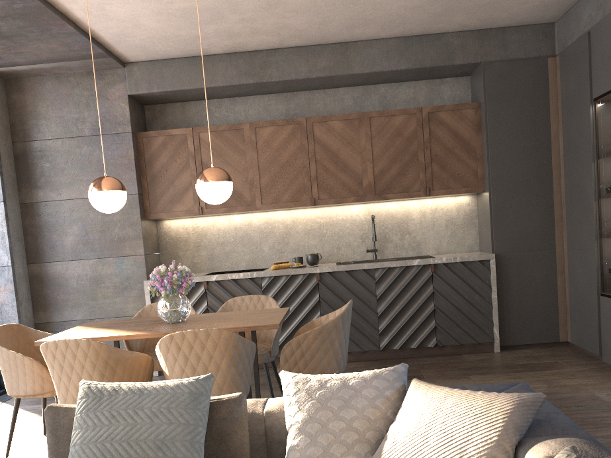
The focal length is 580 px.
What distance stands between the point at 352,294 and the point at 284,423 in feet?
11.1

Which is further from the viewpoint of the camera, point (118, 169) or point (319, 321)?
point (118, 169)

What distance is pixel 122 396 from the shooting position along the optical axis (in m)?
2.11

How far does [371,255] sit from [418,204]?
721mm

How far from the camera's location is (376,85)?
619 cm

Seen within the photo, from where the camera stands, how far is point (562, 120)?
18.1 feet

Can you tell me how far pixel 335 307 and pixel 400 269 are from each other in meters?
0.73

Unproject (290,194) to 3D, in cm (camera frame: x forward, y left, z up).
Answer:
(588, 14, 33)

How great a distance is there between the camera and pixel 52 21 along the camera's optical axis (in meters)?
4.57

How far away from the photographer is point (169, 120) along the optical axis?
6.30 m

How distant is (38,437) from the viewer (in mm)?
4027

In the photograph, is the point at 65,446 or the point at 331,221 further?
the point at 331,221

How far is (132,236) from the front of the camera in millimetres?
5819

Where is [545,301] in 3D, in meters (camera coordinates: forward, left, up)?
(5.58, -2.32, -0.70)

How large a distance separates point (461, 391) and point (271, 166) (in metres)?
4.18

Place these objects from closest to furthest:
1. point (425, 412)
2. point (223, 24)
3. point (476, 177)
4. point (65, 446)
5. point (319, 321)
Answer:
point (425, 412), point (65, 446), point (319, 321), point (223, 24), point (476, 177)

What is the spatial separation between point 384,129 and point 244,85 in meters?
1.42

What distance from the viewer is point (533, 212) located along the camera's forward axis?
5.60 metres

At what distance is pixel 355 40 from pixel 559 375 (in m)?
3.52

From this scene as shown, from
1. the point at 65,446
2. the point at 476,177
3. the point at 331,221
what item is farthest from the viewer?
the point at 331,221

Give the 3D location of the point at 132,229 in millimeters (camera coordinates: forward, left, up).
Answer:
(5820, 1710, -14)

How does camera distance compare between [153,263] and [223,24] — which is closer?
[223,24]

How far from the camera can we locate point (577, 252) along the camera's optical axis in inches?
207
